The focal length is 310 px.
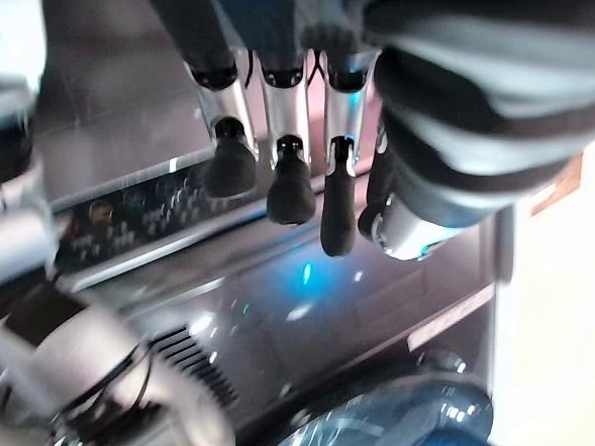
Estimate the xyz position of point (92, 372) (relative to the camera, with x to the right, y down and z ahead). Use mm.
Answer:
(-159, 116, 239)

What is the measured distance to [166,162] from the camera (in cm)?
40.0

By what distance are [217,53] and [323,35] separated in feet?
0.141

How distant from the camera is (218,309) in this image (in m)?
0.448

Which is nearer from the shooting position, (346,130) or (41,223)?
(346,130)

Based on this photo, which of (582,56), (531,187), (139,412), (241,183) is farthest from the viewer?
(139,412)

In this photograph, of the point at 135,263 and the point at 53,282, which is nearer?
the point at 53,282

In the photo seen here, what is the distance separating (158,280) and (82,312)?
166 mm

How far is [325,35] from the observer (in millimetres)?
65

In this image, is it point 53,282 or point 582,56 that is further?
point 53,282

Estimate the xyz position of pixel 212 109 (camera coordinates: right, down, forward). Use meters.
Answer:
(-0.035, -0.046, 0.133)

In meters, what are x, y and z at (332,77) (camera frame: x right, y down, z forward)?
(0.014, -0.058, 0.130)

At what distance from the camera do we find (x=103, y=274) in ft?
1.301

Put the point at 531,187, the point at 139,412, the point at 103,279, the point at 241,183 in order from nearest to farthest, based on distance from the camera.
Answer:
the point at 531,187
the point at 241,183
the point at 139,412
the point at 103,279

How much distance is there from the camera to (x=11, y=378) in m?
0.238

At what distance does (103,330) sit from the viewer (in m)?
0.256

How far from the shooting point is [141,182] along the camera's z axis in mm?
395

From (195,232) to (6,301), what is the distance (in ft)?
0.672

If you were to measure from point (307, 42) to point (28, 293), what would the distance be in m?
0.300

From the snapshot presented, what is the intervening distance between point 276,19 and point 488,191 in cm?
5.6

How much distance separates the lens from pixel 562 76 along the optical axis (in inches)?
1.73

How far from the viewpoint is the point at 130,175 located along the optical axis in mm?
390
